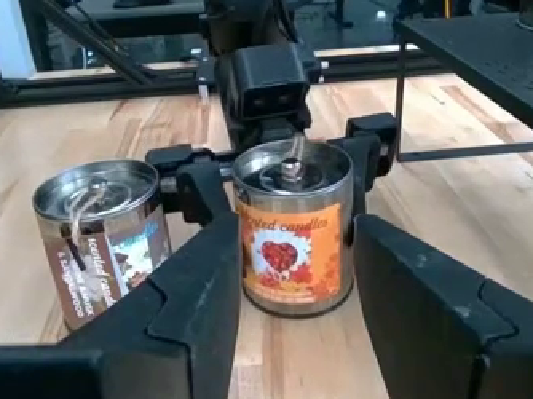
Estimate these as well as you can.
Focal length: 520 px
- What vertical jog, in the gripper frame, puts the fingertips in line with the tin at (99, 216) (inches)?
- Down 3.2 inches
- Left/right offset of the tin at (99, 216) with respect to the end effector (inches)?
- Left 3.7 inches
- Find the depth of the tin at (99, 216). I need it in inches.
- 11.2 inches
